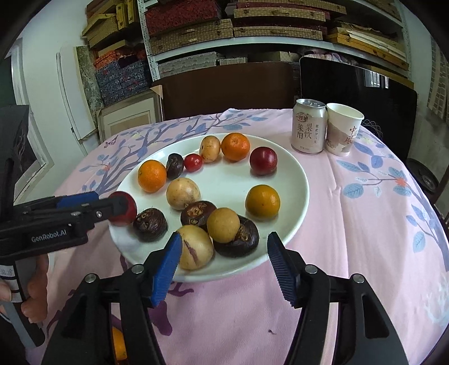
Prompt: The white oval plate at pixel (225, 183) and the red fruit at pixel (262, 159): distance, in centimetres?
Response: About 6.3 cm apart.

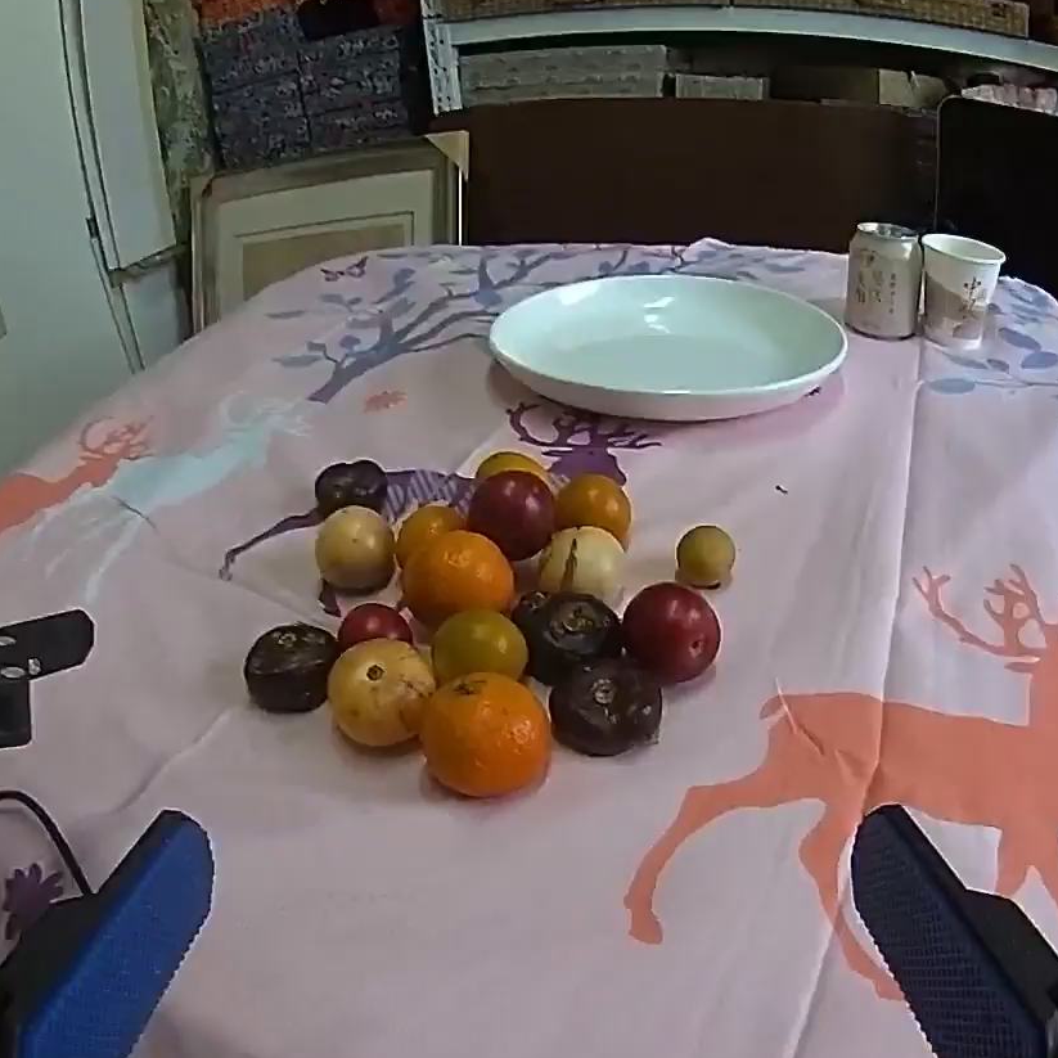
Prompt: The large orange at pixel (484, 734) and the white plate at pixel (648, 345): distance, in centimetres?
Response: About 42.1 cm apart.

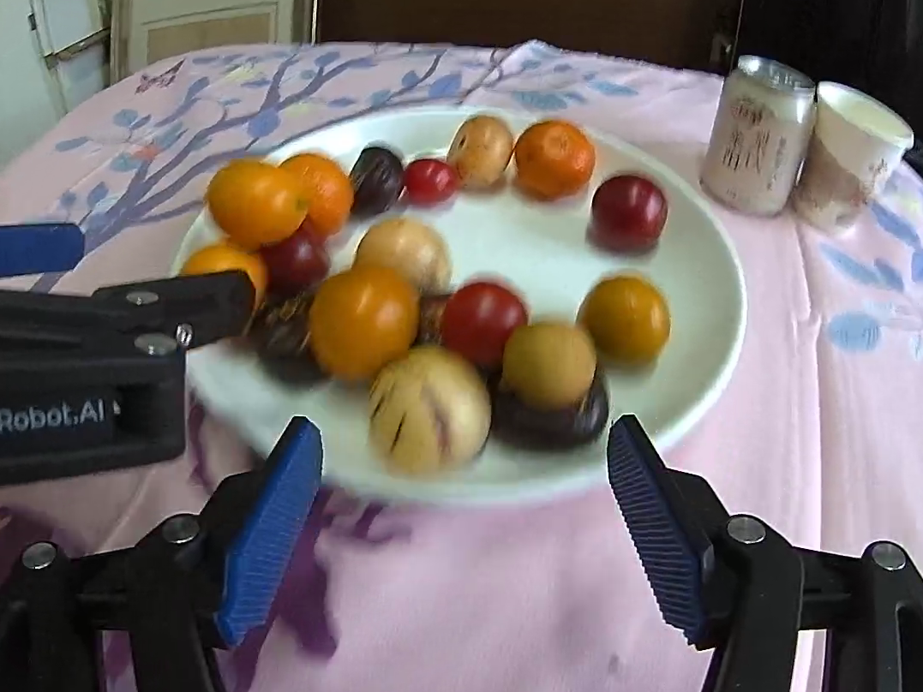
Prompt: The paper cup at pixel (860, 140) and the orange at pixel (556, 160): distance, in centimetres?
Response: About 18.9 cm apart.

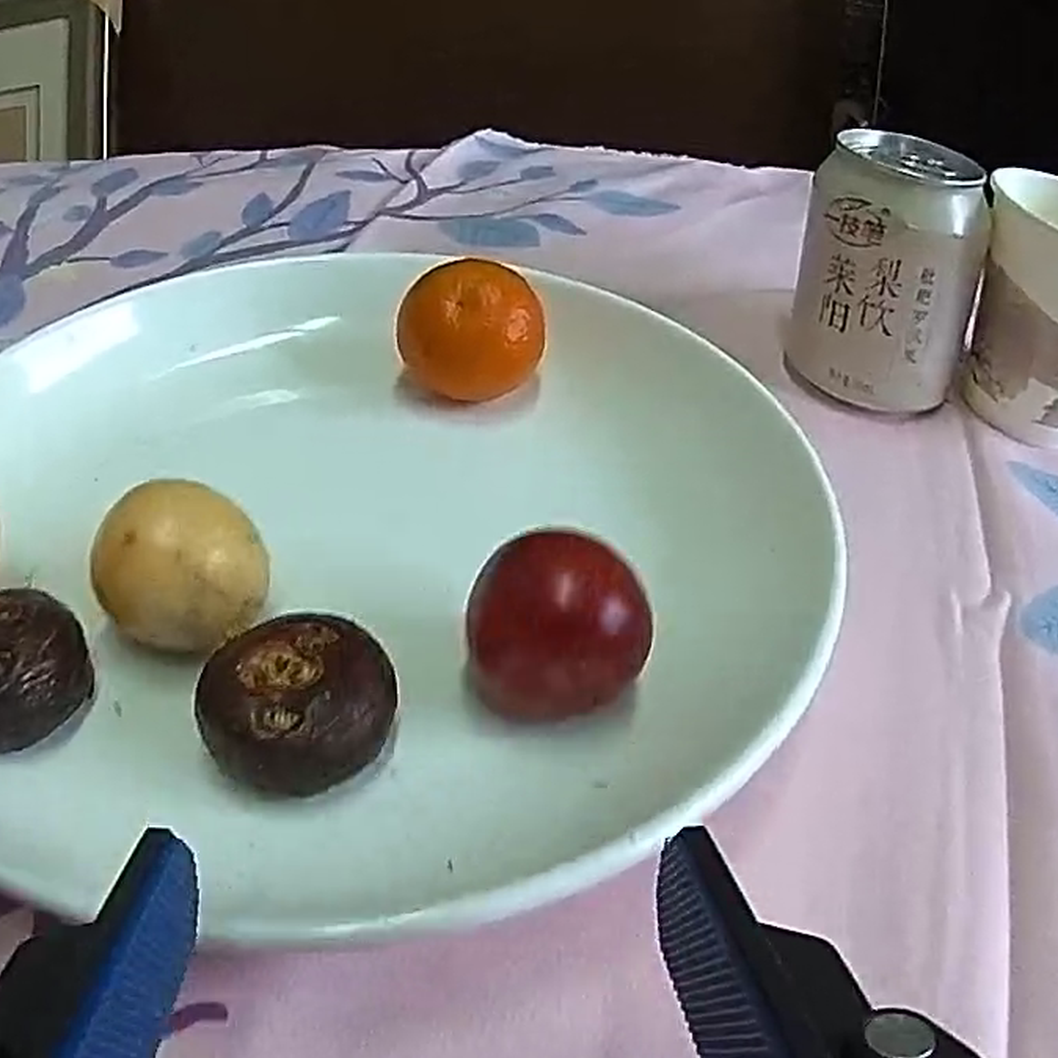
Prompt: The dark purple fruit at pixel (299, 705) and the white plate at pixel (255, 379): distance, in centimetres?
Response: About 16.1 cm apart.

